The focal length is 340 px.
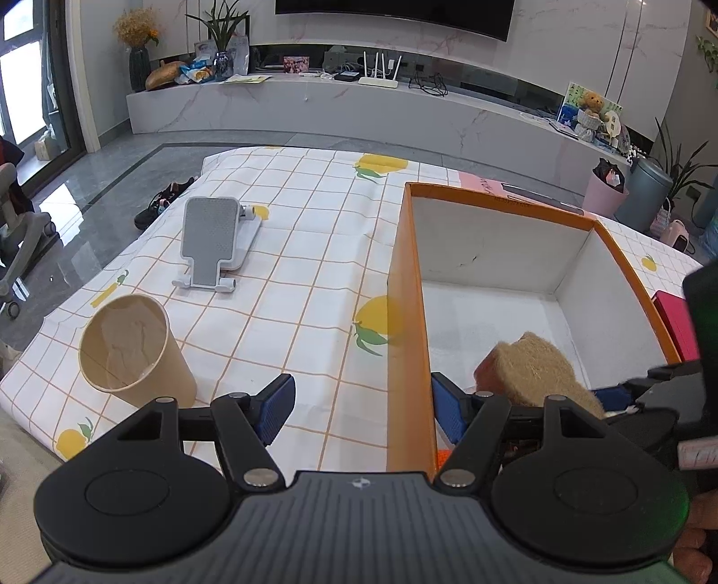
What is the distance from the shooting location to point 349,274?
346mm

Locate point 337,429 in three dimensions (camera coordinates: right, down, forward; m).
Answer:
(-0.017, 0.097, 0.238)

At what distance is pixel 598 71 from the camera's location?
1.17 meters

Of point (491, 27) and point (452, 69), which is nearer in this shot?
point (491, 27)

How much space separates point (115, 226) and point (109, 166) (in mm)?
732

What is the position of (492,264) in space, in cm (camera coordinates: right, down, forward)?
(13.7, -3.7, 32.9)

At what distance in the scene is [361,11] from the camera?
3.966 feet

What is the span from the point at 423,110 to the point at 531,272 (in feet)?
4.65

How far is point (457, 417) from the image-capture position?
0.10 metres

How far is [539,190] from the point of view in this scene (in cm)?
147.5

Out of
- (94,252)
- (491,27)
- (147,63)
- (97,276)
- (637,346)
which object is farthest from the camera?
(147,63)

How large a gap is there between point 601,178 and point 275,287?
5.069 feet

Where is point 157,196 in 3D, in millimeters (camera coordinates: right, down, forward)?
(-868, -440, 1196)

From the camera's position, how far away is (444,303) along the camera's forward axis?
13.01 inches

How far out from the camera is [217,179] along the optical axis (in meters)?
0.46

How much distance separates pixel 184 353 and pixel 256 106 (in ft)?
5.62

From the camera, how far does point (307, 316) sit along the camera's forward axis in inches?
11.99

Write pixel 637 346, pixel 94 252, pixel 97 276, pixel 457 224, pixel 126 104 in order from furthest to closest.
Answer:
pixel 126 104 > pixel 94 252 > pixel 97 276 > pixel 457 224 > pixel 637 346

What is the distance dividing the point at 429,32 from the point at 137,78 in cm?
179.7

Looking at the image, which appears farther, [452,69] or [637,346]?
[452,69]

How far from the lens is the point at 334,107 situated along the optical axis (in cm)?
149.1

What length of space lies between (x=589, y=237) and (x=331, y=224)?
0.984 ft

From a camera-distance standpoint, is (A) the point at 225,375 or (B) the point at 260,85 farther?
(B) the point at 260,85
